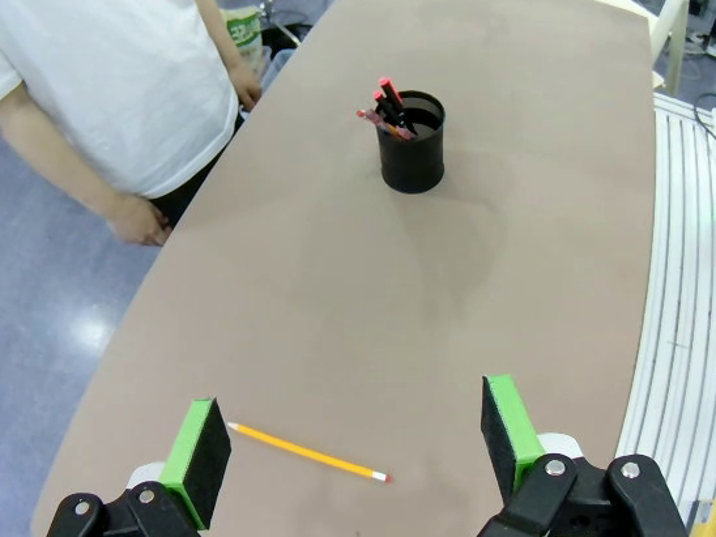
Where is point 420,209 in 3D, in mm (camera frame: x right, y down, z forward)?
(77, -73, 582)

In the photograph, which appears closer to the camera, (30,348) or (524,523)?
(524,523)

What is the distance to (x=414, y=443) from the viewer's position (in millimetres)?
457

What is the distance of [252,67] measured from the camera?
1859mm

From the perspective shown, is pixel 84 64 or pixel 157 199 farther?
pixel 157 199

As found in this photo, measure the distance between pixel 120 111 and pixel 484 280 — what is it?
1.898ft

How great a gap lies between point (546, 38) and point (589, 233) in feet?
1.281

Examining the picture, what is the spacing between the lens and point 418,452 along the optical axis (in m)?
0.452

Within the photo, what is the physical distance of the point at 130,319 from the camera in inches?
22.35

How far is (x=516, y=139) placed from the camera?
0.613m

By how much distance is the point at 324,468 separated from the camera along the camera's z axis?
0.457 m

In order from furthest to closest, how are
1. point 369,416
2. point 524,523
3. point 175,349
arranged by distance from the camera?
point 175,349
point 369,416
point 524,523

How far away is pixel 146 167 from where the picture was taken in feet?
2.405

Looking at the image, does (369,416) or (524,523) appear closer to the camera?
(524,523)

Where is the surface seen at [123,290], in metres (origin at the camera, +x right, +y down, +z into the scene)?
(-0.930, 0.089, 1.726)

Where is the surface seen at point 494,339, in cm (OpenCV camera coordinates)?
(14.8, 7.6, 49.6)

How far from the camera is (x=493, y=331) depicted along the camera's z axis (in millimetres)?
500

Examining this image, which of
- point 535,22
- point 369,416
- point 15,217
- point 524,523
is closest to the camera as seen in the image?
point 524,523

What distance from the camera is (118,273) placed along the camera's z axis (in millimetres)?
1766

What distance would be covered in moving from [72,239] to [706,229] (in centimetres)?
226.8

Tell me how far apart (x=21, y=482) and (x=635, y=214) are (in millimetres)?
2116

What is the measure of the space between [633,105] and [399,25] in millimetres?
419

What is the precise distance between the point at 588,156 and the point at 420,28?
0.374 m
